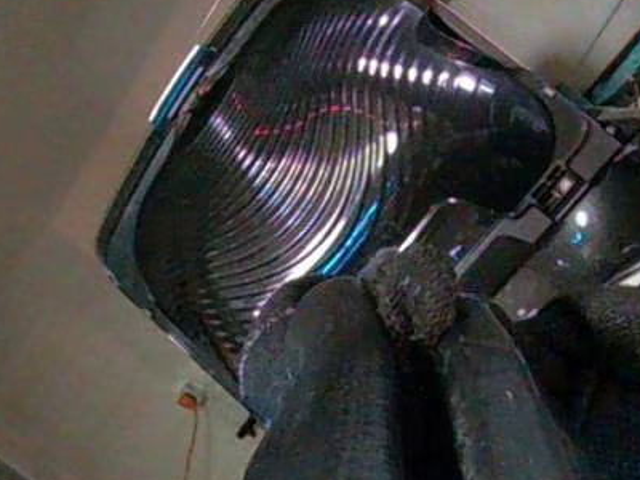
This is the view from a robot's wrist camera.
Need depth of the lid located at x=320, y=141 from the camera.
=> 667 millimeters
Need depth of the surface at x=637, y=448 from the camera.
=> 91 millimeters
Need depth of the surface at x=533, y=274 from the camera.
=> 644 millimeters
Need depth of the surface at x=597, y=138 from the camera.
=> 583 millimeters
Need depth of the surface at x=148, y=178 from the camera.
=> 715 millimeters
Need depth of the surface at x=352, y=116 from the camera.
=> 652 millimeters
